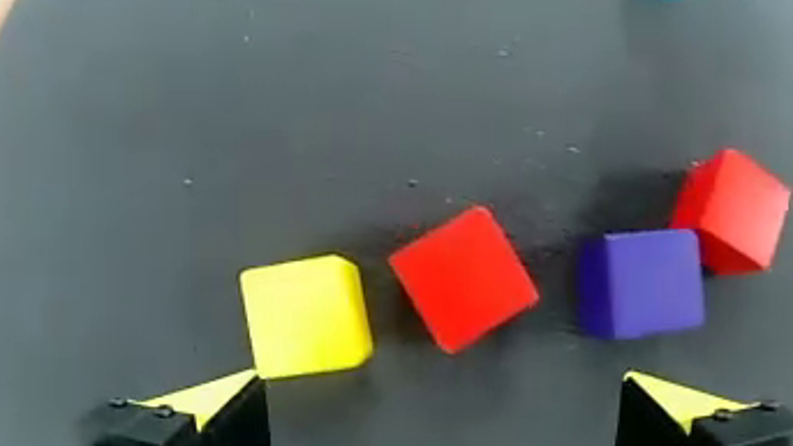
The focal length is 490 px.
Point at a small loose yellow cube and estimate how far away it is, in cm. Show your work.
Pixel: (306, 317)
Edge pixels: (297, 262), (316, 374)
Apparent span = √((316 − 297)² + (374 − 262)²) = 114 px
Actual span ≈ 3.1 cm
Distance = focal length × actual span / apparent span = 490 × 3.1 / 114 = 13.3 cm
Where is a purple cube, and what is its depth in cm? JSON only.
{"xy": [643, 287], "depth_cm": 12.8}
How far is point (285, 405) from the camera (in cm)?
14.9
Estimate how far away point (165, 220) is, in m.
0.160
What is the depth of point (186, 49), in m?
0.175
